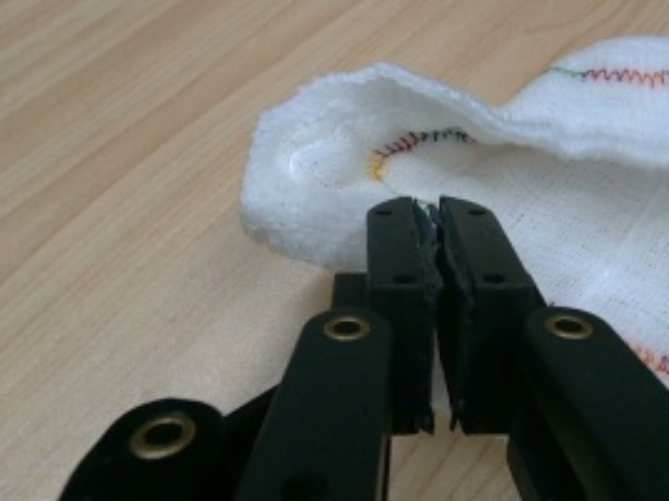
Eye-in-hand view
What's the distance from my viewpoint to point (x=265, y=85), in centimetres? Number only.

17.6

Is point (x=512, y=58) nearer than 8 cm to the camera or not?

No.

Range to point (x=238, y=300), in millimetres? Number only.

141

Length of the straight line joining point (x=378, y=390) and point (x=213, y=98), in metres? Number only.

0.136

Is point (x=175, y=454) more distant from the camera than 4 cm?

Yes.

